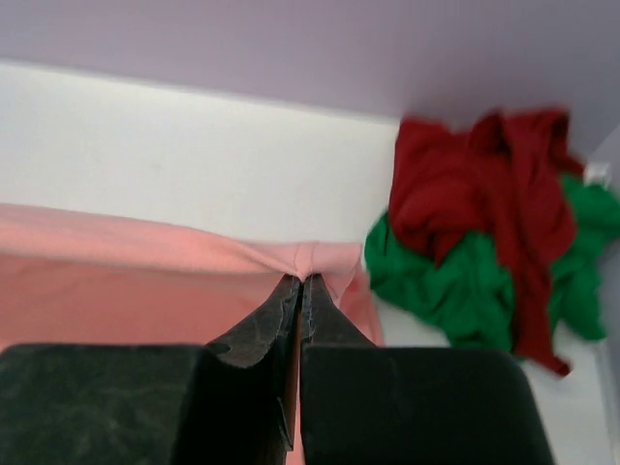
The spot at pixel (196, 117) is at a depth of 50.1cm.
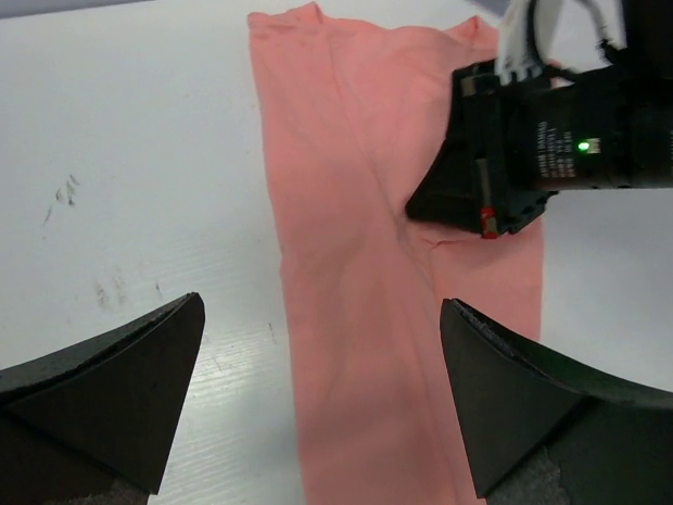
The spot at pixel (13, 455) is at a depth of 6.3cm.
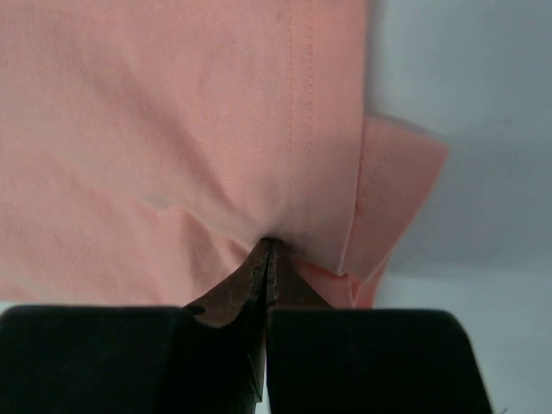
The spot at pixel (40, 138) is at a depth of 13.9cm.
